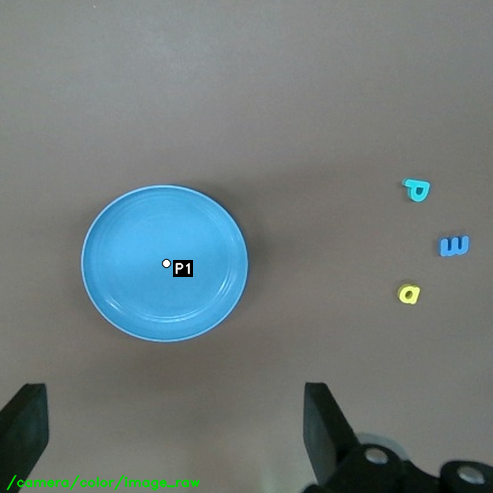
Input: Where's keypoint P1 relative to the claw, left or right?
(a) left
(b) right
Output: a
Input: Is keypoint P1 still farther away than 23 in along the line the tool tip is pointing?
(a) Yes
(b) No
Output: b
